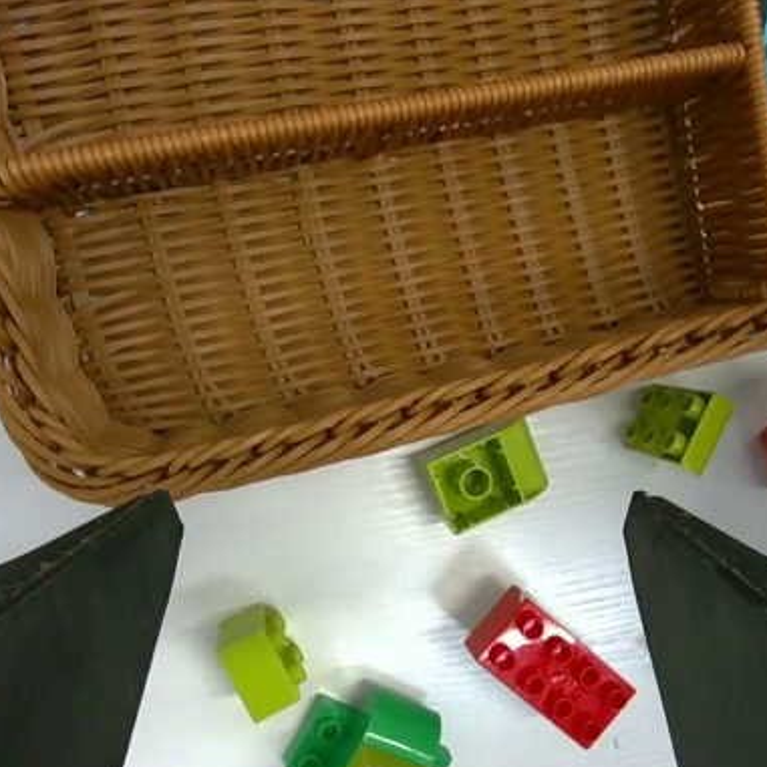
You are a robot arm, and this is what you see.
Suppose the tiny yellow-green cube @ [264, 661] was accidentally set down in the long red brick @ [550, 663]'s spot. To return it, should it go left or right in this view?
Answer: Left.
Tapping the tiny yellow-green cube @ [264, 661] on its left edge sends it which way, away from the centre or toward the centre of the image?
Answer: Toward the centre.
